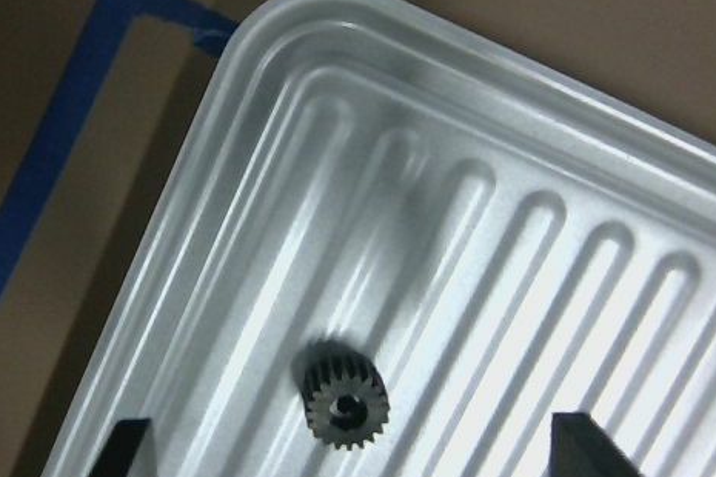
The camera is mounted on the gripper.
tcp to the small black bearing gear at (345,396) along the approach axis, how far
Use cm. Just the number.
2.1
